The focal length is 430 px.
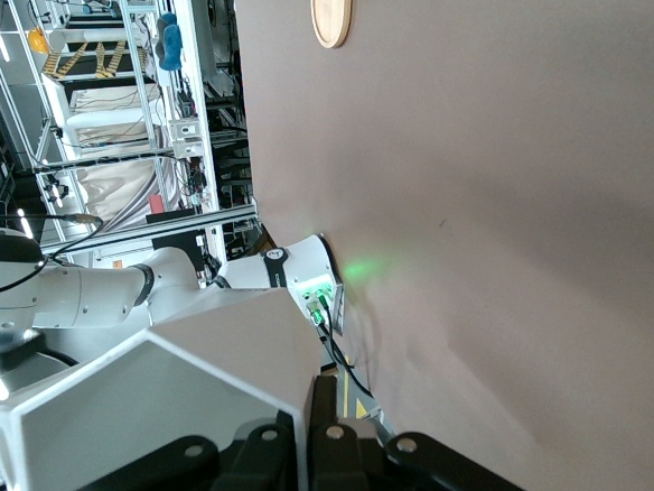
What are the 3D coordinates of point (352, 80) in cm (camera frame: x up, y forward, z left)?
(27.3, 71.1, -4.2)

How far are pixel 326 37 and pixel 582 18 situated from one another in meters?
0.487

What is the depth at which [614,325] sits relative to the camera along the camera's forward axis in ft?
1.184

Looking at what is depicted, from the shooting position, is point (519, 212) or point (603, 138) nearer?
point (603, 138)

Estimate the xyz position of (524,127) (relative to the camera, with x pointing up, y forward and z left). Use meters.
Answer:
(0.114, 0.407, -0.190)

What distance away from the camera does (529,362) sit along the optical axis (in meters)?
0.464

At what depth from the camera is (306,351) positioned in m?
0.192

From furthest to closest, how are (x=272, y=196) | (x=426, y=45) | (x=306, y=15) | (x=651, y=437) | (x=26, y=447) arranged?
1. (x=272, y=196)
2. (x=306, y=15)
3. (x=426, y=45)
4. (x=651, y=437)
5. (x=26, y=447)

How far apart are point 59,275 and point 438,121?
538 mm

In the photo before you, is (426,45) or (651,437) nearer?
(651,437)

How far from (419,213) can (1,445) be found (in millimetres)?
518

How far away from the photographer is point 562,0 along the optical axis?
0.343m

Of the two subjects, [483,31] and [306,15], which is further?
[306,15]

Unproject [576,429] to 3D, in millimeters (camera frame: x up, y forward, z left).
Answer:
(-183, 420, -247)

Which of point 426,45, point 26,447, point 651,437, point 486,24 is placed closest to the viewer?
point 26,447

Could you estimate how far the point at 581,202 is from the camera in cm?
36.6

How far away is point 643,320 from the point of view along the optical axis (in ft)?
1.102

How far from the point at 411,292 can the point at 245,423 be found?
0.499 m

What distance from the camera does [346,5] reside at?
2.161 feet

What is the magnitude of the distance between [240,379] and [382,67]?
56.1 cm

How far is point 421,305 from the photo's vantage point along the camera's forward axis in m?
0.654

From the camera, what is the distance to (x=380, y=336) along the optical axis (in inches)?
32.19

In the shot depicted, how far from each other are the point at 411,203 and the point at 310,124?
396 millimetres
